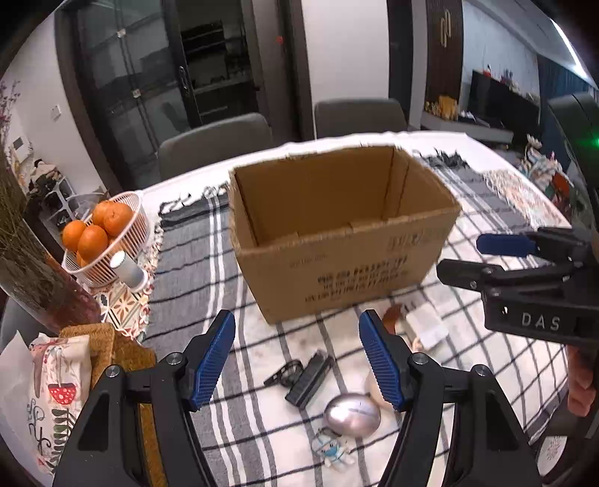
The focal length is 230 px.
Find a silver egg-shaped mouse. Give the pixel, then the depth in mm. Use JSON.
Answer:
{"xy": [352, 414], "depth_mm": 186}

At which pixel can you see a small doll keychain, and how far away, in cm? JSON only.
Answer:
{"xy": [331, 450], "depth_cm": 16.8}

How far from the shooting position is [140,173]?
1.363 metres

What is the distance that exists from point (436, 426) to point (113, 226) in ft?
1.637

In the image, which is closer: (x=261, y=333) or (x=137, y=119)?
(x=261, y=333)

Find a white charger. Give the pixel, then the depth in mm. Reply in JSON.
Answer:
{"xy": [427, 326], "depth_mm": 243}

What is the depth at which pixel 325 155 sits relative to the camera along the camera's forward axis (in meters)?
0.278

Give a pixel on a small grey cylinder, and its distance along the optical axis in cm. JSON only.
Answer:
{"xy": [129, 272], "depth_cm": 32.2}

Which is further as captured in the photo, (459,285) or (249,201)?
(249,201)

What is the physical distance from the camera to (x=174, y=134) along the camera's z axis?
125.1 centimetres

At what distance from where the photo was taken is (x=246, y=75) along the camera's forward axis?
2.428 m

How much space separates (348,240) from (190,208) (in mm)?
425

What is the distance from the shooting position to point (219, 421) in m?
0.212

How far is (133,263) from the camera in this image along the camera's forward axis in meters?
0.335

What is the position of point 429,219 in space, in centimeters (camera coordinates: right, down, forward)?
(12.5, -3.3, 18.9)

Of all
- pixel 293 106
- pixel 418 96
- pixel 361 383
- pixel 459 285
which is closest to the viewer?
pixel 459 285

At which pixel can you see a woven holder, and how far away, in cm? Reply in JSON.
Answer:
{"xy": [109, 348], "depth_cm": 18.0}

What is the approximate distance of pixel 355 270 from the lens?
227 mm

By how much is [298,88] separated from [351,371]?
1.531m

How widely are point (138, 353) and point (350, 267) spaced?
286 millimetres

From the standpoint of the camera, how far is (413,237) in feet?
0.673

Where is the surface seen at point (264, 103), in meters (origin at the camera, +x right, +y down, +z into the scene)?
(-0.235, -1.083, 1.388)
